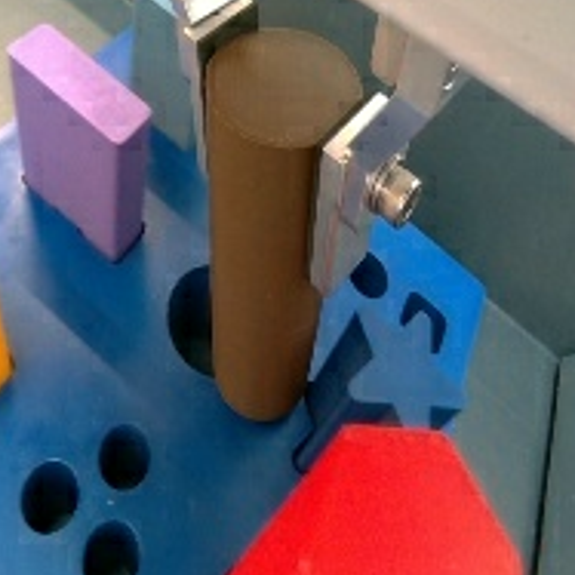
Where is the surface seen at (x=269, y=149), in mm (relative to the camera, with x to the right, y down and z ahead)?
(-5, -25, 114)

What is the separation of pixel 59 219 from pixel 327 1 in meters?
0.20

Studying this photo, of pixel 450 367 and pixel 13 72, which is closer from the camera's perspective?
pixel 13 72

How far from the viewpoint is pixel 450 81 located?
99mm

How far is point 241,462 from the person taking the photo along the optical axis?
0.603 ft

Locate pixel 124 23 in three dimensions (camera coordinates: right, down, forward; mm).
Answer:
(-121, -147, 349)

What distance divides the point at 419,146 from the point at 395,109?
224mm

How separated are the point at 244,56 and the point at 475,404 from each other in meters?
0.23

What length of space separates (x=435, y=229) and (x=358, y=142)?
243 millimetres

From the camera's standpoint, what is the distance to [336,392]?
0.18 m

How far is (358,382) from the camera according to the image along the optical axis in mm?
155

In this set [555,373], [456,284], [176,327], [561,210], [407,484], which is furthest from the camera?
[555,373]

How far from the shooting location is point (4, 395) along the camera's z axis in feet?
0.54

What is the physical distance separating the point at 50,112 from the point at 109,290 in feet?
0.19

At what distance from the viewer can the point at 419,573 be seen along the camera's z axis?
3.11 inches

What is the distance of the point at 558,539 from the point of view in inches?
10.25

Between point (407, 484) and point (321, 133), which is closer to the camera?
point (407, 484)

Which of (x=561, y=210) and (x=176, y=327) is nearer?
(x=176, y=327)

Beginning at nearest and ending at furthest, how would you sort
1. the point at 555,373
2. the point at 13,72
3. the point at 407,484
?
the point at 407,484, the point at 13,72, the point at 555,373

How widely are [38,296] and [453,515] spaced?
0.17 m

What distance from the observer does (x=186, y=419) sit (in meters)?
0.18

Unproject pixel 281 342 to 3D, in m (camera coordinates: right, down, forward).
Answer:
(-0.002, 0.014, 0.162)

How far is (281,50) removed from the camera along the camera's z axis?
0.13 meters
